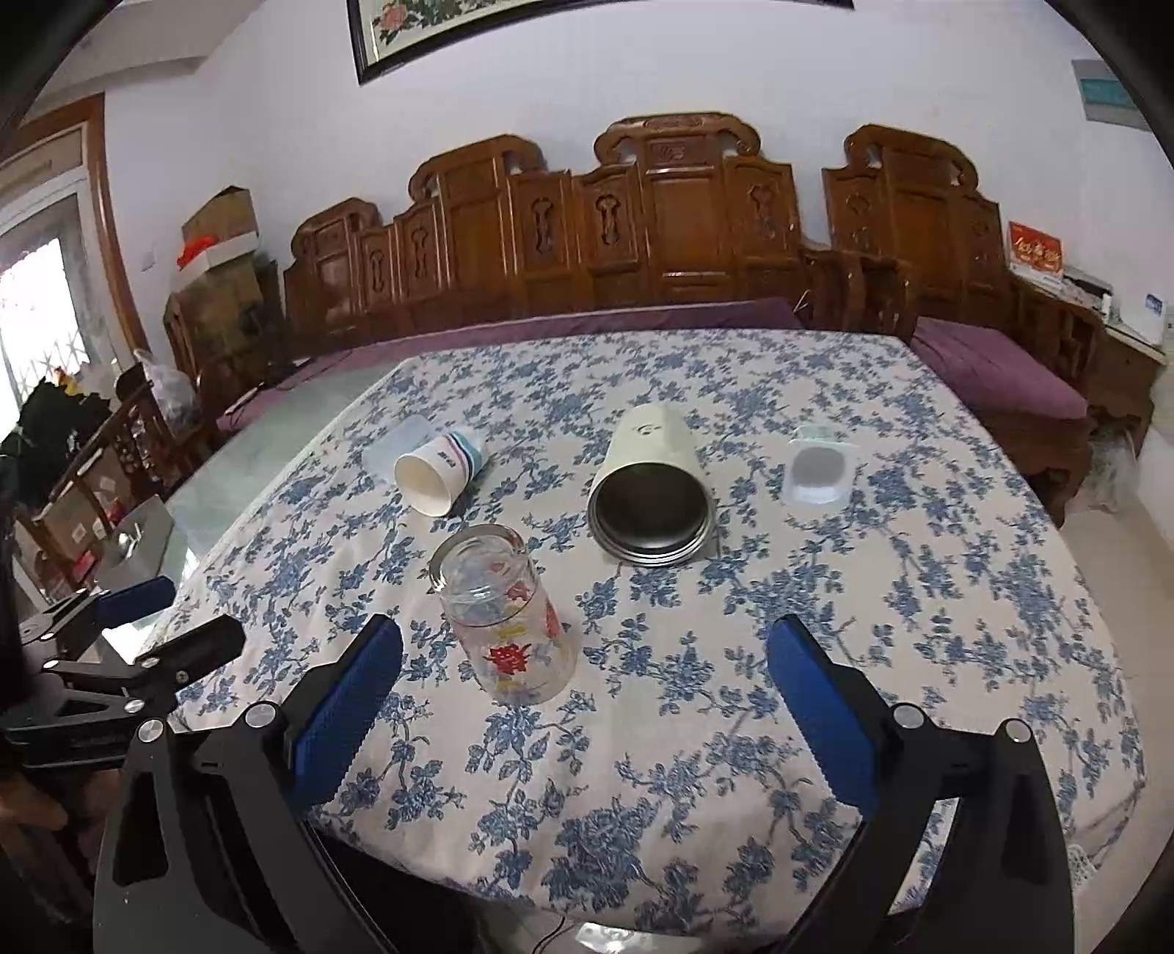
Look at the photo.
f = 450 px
[request] What does the small white cup seen at [434, 475] measure lengthwise?
a. 0.142 m
b. 0.096 m
[reply] b. 0.096 m
[request] distance from camera to the small white cup seen at [434, 475]?
a. 0.203 m
b. 0.410 m
[reply] b. 0.410 m
